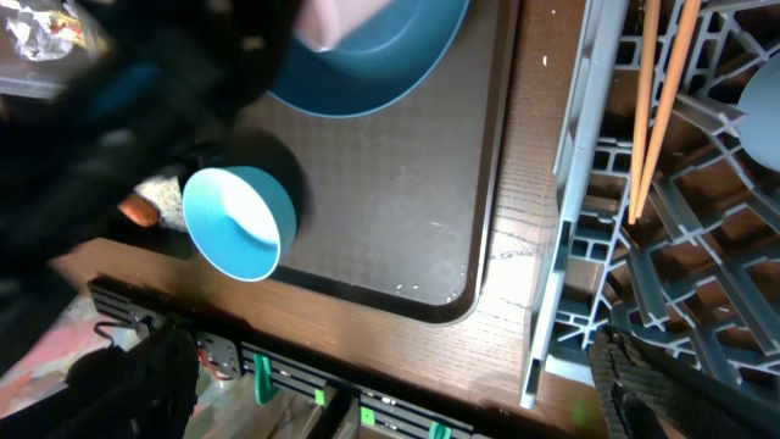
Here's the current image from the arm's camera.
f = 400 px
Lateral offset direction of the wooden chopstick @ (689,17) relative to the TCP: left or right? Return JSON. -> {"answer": "right"}
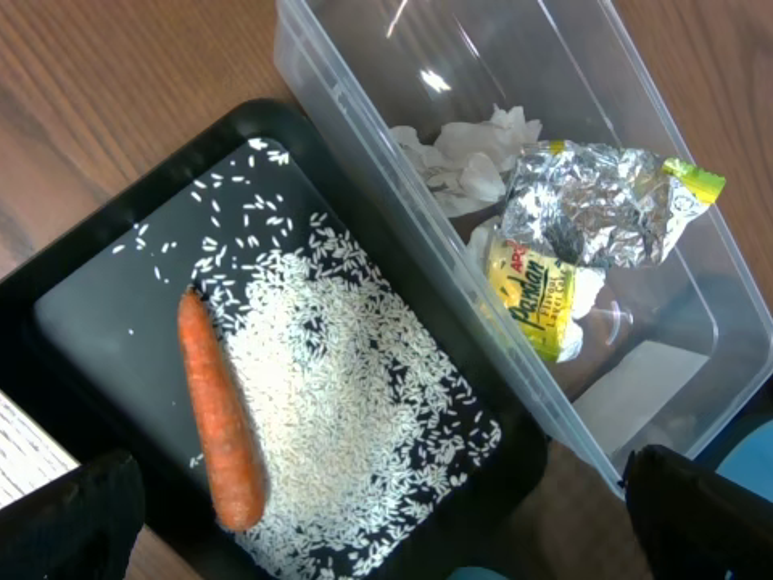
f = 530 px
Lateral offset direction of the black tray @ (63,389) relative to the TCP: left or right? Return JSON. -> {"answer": "left"}
